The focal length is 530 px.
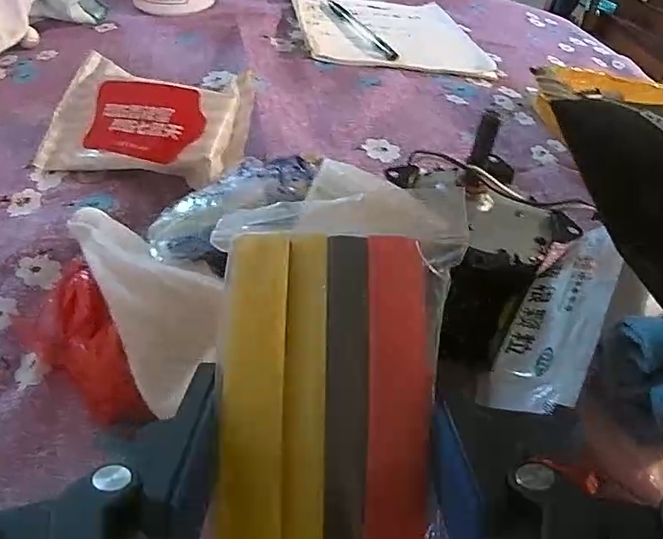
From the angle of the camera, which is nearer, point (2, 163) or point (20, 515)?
point (20, 515)

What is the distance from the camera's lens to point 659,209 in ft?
0.362

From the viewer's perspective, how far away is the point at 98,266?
0.151 metres

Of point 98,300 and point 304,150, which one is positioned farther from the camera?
point 304,150

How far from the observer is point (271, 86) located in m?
0.349

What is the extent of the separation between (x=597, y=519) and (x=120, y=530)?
2.84 inches

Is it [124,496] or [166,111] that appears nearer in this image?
[124,496]

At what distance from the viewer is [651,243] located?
114 mm

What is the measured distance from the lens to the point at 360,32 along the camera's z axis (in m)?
0.447

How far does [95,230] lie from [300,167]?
0.084m

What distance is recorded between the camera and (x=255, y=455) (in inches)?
4.00

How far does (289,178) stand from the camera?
0.196 m

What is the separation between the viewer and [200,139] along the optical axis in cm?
22.8

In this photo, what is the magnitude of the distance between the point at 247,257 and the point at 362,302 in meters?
0.029

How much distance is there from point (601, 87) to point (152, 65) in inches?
14.63

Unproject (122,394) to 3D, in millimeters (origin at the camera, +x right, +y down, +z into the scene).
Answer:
(-65, 40, 152)

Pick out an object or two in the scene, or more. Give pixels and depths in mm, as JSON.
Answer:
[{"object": "blue cloth", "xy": [658, 381], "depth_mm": 133}]

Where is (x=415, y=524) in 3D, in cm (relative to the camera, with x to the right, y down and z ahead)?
(1.7, 5.2, 9.7)
